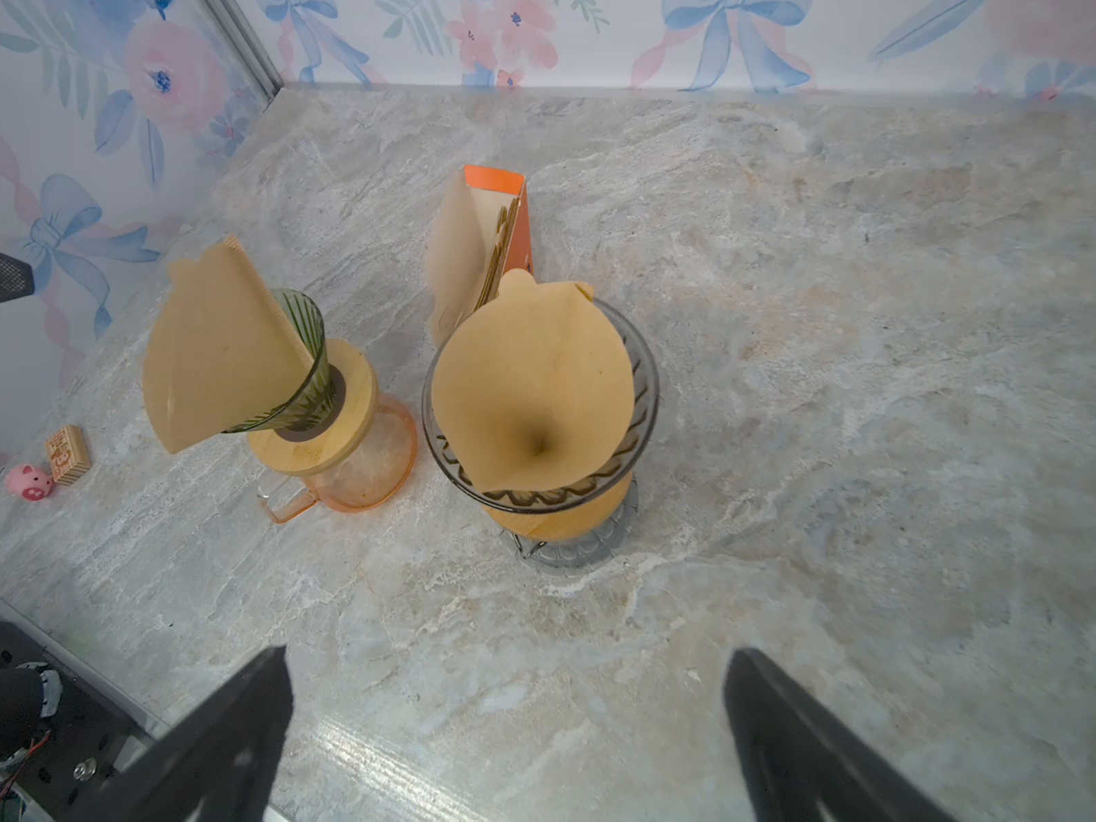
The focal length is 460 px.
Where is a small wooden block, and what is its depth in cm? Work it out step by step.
Position in the image: (67, 449)
Opposite edges: (61, 428), (74, 481)
Size in pixels = √((74 − 61)² + (481 − 428)²) = 55 px
Physical size ≈ 6.1 cm
Depth = focal length × physical size ÷ size in pixels = 460 × 6.1 ÷ 55 = 51.0 cm
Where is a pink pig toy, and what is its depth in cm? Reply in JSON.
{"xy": [31, 481], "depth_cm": 47.2}
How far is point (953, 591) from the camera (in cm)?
29.0
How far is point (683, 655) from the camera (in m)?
0.308
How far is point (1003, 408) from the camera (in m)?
0.325
